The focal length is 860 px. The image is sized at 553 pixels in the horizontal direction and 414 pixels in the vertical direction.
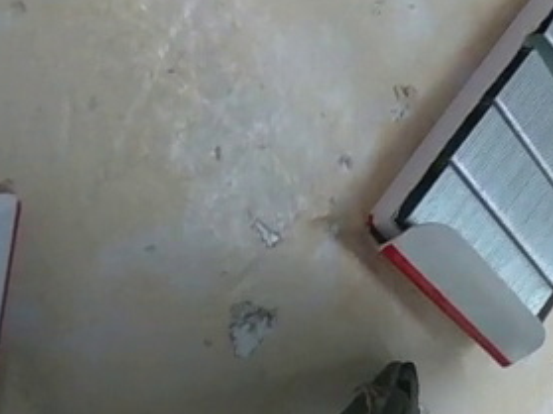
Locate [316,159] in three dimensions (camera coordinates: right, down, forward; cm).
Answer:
(0.7, -0.7, 13.6)

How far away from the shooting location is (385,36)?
13.8 centimetres

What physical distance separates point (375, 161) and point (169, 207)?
3.4 centimetres

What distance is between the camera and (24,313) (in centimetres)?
12.1

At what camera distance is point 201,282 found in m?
0.131

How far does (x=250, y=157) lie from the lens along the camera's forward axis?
0.131 m

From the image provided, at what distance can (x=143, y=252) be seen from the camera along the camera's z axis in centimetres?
12.6

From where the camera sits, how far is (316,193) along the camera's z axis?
0.136 metres

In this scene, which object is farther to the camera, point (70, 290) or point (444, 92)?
point (444, 92)

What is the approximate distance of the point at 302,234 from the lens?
137 millimetres

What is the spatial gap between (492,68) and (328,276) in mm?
45

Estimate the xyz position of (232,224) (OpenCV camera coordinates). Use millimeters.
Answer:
(-6, 3, 131)

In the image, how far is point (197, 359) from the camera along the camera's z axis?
133 mm

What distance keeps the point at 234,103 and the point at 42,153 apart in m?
0.026

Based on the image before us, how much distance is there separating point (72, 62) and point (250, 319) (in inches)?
1.76

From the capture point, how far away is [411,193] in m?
0.136

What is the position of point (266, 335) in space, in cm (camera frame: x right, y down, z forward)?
(-0.1, 2.0, 13.7)

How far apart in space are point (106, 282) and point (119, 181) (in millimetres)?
14

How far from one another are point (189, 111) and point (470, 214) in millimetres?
48
